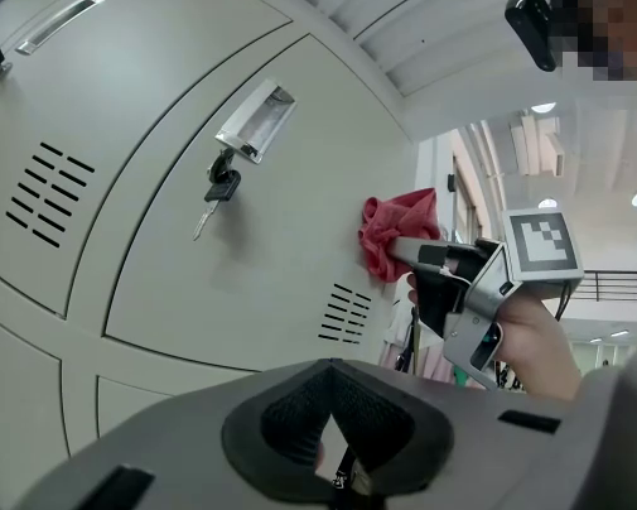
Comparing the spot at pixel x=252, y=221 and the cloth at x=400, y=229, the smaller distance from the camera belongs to the spot at pixel x=252, y=221.
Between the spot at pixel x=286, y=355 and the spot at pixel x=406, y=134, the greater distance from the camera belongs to the spot at pixel x=406, y=134.
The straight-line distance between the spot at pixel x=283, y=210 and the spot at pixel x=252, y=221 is 3.1 centimeters.
